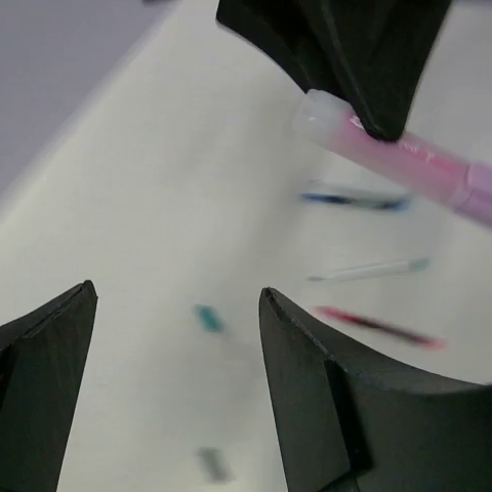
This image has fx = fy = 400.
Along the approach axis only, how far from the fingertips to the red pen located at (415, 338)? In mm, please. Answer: Looks like 99 millimeters.
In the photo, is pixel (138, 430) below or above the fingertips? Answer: In the photo, pixel (138, 430) is below the fingertips.
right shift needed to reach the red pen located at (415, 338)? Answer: yes
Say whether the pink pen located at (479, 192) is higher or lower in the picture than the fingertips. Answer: In the picture, the pink pen located at (479, 192) appears higher than the fingertips.
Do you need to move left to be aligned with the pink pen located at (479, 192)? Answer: no
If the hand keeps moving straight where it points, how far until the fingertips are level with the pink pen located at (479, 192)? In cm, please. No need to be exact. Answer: It's 4 centimeters.
